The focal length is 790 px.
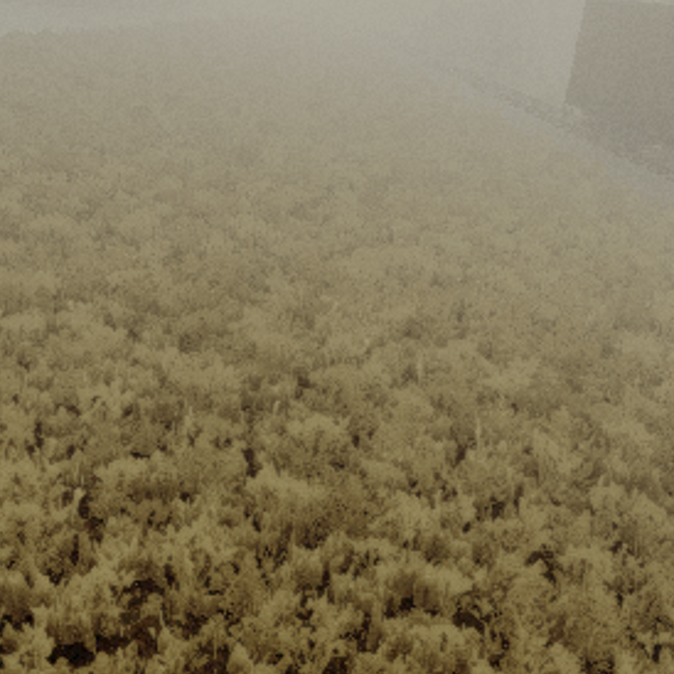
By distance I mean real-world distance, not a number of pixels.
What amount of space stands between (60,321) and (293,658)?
5722 millimetres

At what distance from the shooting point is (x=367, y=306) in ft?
37.3

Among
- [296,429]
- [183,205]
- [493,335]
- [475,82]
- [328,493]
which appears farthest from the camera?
[475,82]

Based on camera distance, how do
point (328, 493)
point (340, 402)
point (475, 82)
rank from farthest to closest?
point (475, 82), point (340, 402), point (328, 493)

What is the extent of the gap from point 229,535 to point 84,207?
28.9 ft

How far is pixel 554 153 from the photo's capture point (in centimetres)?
2390

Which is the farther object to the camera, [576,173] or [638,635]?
[576,173]

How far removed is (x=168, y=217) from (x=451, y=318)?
5.59 meters

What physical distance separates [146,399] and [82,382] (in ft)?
2.30

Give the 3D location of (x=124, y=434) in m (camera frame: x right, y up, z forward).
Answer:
(-2.11, -0.92, 8.36)

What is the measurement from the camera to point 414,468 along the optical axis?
25.0 ft

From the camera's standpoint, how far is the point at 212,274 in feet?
38.6

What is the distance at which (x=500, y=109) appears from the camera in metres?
30.7

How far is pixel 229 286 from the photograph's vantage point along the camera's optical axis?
37.7 feet

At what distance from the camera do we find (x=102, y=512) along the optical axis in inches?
289

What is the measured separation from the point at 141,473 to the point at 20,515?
1.32 metres

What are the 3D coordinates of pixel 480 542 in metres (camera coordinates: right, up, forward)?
(1.34, -1.81, 7.38)

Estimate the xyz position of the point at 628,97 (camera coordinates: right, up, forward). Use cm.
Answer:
(897, 737, 2274)

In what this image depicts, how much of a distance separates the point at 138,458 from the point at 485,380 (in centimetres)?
423

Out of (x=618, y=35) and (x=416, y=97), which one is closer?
(x=618, y=35)

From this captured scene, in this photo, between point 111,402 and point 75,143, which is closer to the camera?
point 111,402

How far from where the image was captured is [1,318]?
1037 cm
